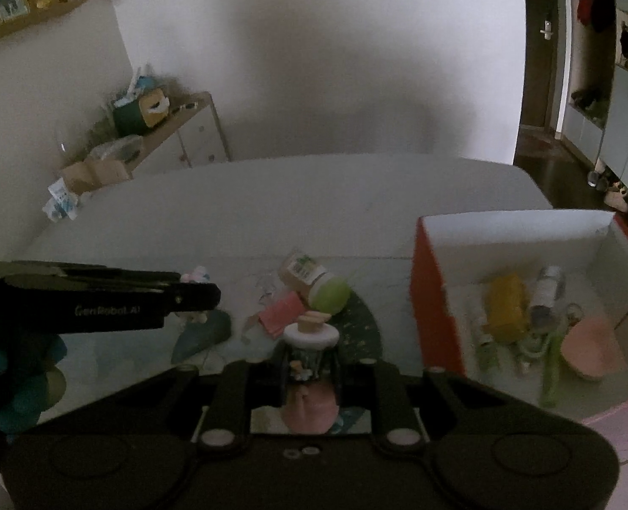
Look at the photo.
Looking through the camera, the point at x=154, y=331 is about 38 centimeters away.
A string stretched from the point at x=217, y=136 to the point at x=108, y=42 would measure 70 centimeters.
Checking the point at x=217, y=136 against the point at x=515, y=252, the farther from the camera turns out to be the point at x=217, y=136.
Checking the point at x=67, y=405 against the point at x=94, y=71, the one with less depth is the point at x=67, y=405.
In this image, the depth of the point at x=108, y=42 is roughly 88 centimeters.
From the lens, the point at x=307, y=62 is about 105 centimeters away.
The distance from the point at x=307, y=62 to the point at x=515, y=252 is 108 centimeters.
